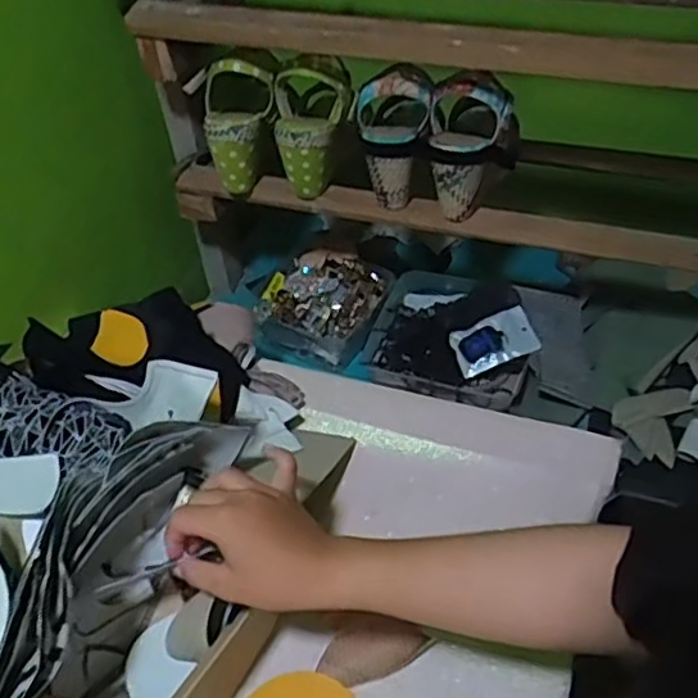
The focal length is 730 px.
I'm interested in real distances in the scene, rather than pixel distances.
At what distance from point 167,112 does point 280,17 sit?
0.842ft

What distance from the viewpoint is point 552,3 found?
70.7 centimetres

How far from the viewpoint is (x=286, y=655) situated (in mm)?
587

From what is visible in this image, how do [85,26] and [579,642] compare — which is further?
[85,26]

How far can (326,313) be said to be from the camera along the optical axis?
96.6 cm

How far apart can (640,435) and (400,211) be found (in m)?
0.378

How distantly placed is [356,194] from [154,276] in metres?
0.344

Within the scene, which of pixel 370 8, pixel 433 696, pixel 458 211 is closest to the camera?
pixel 433 696

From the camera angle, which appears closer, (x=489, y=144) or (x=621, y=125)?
(x=489, y=144)

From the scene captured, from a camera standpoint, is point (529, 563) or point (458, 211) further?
point (458, 211)

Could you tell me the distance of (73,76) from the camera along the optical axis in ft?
2.639

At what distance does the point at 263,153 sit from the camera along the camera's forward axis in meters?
0.808

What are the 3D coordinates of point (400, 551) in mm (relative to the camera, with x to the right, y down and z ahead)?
(33, 130, 471)

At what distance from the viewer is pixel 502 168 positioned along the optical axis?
2.607 feet

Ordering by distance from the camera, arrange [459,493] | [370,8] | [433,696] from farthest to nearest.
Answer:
[370,8] → [459,493] → [433,696]

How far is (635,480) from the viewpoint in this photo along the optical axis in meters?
0.815

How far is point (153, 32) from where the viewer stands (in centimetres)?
72.6

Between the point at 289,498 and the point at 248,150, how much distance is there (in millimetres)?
421

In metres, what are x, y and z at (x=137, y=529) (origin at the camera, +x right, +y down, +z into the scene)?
(-0.157, 0.134, 0.546)

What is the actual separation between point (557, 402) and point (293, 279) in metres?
0.384

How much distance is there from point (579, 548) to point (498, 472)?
0.813 ft

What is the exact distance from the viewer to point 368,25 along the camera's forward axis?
67.0cm

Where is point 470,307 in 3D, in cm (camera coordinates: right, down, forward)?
(15.8, -5.4, 95.4)
